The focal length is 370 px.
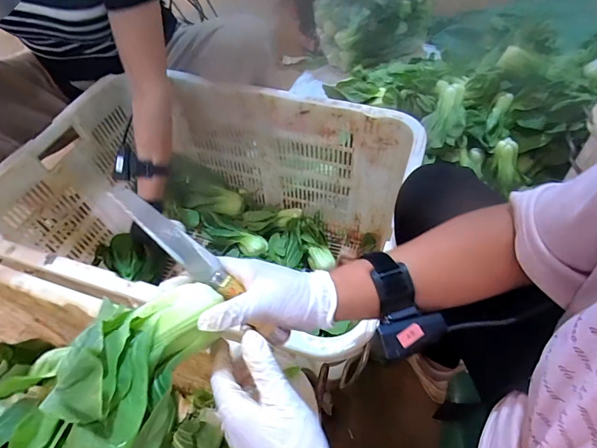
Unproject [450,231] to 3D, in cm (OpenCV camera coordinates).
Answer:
(15.7, 0.8, 37.8)

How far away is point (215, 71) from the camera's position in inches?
30.48

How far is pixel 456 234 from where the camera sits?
0.373m

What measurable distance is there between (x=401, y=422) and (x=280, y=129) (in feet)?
2.077

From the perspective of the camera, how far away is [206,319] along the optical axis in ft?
0.985

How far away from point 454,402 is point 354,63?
117.9 cm

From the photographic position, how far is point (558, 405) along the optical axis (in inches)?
9.80

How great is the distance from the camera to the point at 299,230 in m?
0.873

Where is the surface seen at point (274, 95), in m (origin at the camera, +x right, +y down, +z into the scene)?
(-0.046, -0.247, 0.723)

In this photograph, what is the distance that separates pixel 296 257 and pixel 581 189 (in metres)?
0.616

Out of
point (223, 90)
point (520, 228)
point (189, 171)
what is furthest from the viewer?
point (189, 171)

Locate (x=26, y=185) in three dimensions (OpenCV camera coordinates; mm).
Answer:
(-473, -67, 681)

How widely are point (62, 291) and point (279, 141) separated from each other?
496mm

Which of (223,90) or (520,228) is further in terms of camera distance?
(223,90)

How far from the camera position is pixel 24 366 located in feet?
2.292

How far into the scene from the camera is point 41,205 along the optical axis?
2.367 ft

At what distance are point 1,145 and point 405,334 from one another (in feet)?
2.558

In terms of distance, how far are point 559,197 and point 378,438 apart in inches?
22.78

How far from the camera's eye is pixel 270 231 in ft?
3.012

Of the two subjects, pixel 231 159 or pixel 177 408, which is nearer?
pixel 177 408

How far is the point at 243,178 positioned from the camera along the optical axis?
0.956m

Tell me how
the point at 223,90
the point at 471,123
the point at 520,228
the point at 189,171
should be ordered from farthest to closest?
the point at 189,171
the point at 471,123
the point at 223,90
the point at 520,228
